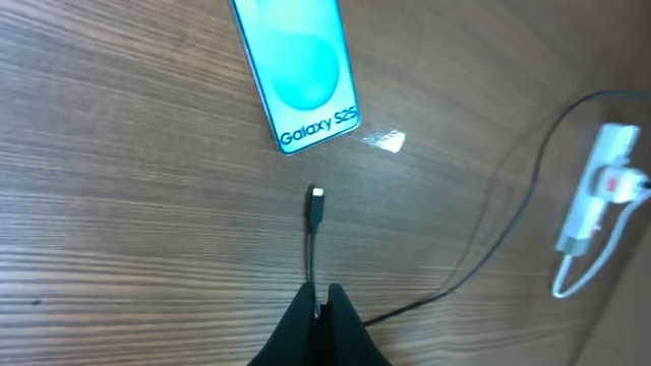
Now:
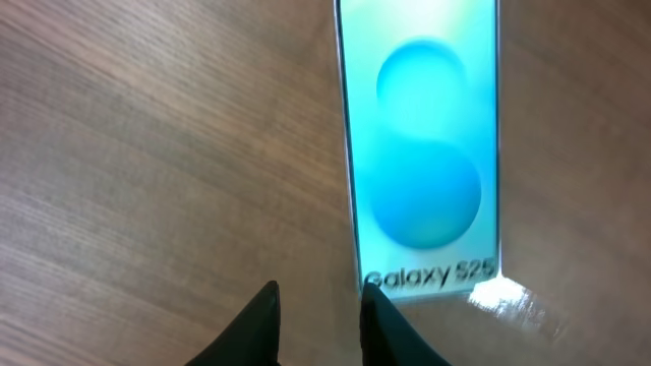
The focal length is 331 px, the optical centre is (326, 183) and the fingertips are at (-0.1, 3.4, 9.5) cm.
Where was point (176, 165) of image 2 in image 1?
[117, 87]
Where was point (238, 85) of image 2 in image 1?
[148, 11]
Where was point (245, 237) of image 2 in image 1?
[189, 131]
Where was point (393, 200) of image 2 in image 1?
[286, 79]
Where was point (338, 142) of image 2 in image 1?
[237, 45]
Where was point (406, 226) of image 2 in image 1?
[297, 96]
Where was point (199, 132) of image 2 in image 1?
[129, 56]
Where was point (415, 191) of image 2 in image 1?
[298, 70]
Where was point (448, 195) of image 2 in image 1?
[319, 69]
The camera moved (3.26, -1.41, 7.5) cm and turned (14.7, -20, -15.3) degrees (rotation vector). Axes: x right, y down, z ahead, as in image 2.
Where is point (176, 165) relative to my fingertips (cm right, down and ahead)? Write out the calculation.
Same point in image 1: (117, 87)
Lens distortion: small
Without the rotation = (117, 87) rotated by (-14.7, 20, 15.3) degrees = (275, 152)
Disparity in x = 275 - 176 = 99 px
Pixels from centre = 275 - 326 = -51 px
Depth = (focal length * move right - pixels from centre * move ahead) / disparity = (331 * 3.26 - (-51) * 7.5) / 99 = (1079.06 - (-382.5)) / 99 = 1461.56 / 99 = 14.8 cm
Right of the camera = (x - centre x) * depth / focal length = (176 - 326) * 14.8 / 331 = -6.7 cm
Down from the camera = (y - centre y) * depth / focal length = (165 - 183) * 14.8 / 331 = -0.8 cm
Offset = (right, down, depth) - fingertips = (-6.7, -0.8, 14.8) - (-0.1, 3.4, 9.5) = (-6.6, -4.2, 5.3) cm
Between the fingers? no
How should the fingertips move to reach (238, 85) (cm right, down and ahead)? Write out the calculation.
Same point in image 1: (148, 11)
Lens distortion: small
Without the rotation = (148, 11) rotated by (-14.7, 20, 15.3) degrees = (318, 99)
Disparity in x = 318 - 238 = 80 px
Pixels from centre = 318 - 326 = -8 px
Depth = (focal length * move right - pixels from centre * move ahead) / disparity = (331 * 3.26 - (-8) * 7.5) / 80 = (1079.06 - (-60)) / 80 = 1139.06 / 80 = 14.2 cm
Right of the camera = (x - centre x) * depth / focal length = (238 - 326) * 14.2 / 331 = -3.8 cm
Down from the camera = (y - centre y) * depth / focal length = (85 - 183) * 14.2 / 331 = -4.2 cm
Offset = (right, down, depth) - fingertips = (-3.8, -4.2, 14.2) - (-0.1, 3.4, 9.5) = (-3.7, -7.6, 4.7) cm
Between the fingers? no
